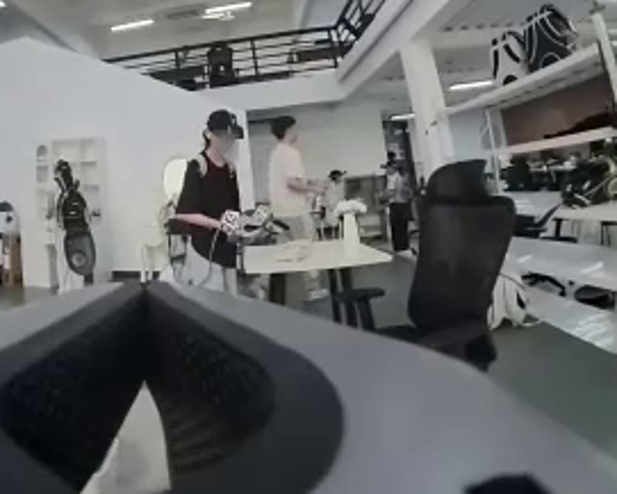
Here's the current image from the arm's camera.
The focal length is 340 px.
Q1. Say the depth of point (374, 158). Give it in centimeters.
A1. Point (374, 158) sits about 627.2 cm away.

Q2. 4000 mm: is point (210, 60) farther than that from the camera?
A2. Yes.

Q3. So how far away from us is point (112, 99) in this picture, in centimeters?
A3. The depth is 354.5 cm.

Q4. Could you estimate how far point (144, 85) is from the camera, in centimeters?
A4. Approximately 364.7 cm.

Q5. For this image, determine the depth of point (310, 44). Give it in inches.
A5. Roughly 216.7 in.

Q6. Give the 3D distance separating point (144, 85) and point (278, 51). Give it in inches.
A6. About 109.1 in, straight-line.

